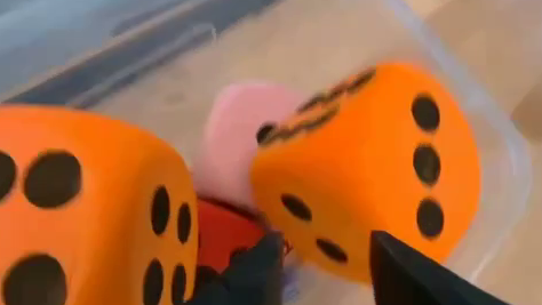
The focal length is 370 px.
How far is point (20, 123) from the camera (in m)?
0.121
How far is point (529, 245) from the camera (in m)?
0.368
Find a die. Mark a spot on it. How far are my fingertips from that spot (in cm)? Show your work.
Where the fingertips would meet: pixel (322, 248), depth ~ 11.0 cm
Die: pixel (367, 163), depth ~ 13.6 cm
Forward = object depth - fingertip depth = 13.6 - 11.0 = 2.6 cm
Right of the fingertips ~ 1.9 cm
Down from the fingertips ~ -2.6 cm
Straight-line distance = sqrt(forward**2 + right**2 + down**2) = sqrt(2.6**2 + 1.9**2 + (-2.6)**2) = 4.1 cm
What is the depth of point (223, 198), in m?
0.208
